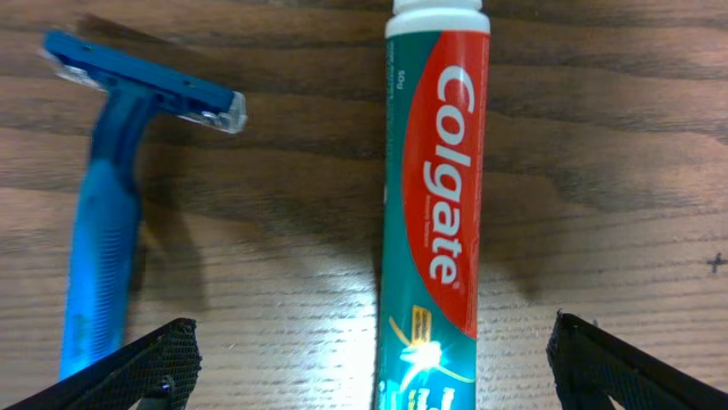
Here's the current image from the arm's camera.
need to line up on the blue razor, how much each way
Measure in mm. left: 46, then up: 60
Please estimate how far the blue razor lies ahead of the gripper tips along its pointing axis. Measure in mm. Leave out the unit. 11
